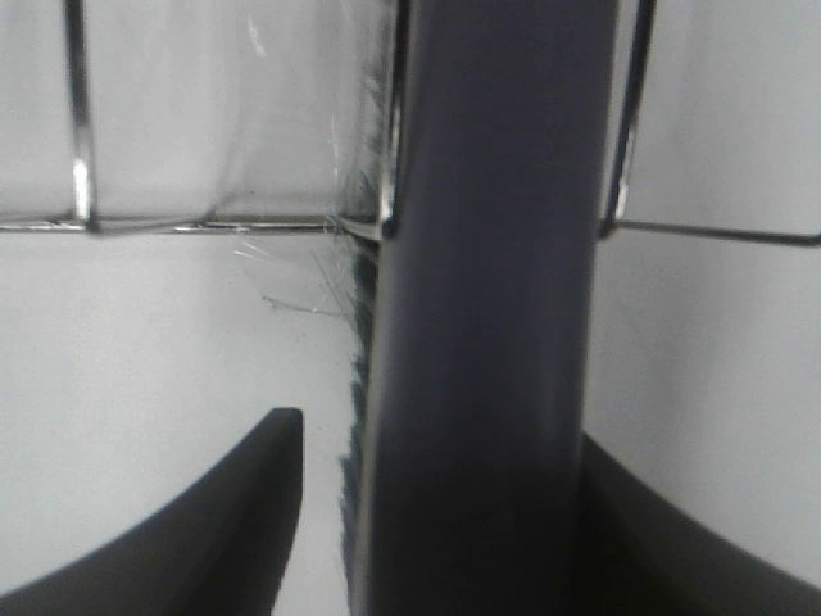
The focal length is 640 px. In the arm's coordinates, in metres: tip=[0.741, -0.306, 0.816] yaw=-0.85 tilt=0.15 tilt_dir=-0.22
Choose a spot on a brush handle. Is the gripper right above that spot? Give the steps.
Brush handle: at (482, 298)
Where the gripper would land: (411, 452)
Offset right in the image ≈ 0.007 m
Offset up in the image ≈ 0.035 m
Image right, in the arm's axes = (cos(yaw), sin(yaw)) = (cos(-0.85), sin(-0.85)) = (0.660, -0.751)
Image up, in the arm's axes = (-sin(yaw), cos(yaw)) = (0.751, 0.660)
Move = offset right × image right + offset up × image up = 0.007 × (0.660, -0.751) + 0.035 × (0.751, 0.660) = (0.031, 0.018) m
New position = tip + move = (0.741, -0.306) + (0.031, 0.018) = (0.772, -0.288) m
Length of the move = √(0.031² + 0.018²) = 0.036 m
Lined up (within 0.02 m)? 0.036 ≥ 0.02, so no
